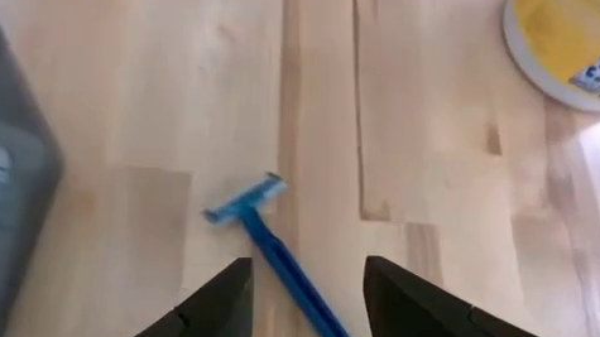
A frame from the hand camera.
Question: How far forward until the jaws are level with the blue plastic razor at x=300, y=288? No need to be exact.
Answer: 7 centimetres

